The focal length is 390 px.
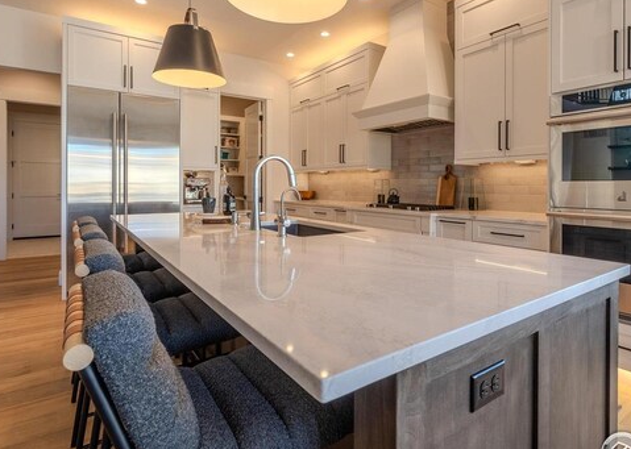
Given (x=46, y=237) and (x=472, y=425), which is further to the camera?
(x=46, y=237)

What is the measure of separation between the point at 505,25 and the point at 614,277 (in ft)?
8.27

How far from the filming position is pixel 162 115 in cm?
443

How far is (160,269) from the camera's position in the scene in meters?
2.46

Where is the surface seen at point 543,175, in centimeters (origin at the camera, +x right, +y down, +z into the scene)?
(183, -39, 300)

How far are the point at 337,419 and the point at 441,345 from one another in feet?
1.38

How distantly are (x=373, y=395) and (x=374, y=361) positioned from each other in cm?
14

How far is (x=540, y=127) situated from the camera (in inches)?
105

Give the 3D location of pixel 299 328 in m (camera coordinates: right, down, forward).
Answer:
(-0.02, 0.17, 0.67)

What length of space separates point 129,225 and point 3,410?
1.07 meters

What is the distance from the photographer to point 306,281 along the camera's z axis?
1.02m

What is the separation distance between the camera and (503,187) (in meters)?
3.31

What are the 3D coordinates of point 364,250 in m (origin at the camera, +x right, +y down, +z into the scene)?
(0.19, 0.10, 1.47)

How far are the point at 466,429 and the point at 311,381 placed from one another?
15.8 inches

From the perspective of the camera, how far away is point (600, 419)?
108cm

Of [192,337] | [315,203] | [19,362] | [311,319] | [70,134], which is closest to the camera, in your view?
[311,319]

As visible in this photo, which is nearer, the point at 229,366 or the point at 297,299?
the point at 297,299

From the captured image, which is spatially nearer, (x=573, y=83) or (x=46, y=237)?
(x=573, y=83)

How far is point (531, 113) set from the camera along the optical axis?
8.94ft

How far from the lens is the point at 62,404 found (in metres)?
2.14

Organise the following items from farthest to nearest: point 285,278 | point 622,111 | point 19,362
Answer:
point 19,362 > point 622,111 > point 285,278

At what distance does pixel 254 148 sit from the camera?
20.0 ft

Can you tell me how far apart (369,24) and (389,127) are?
1.24 metres
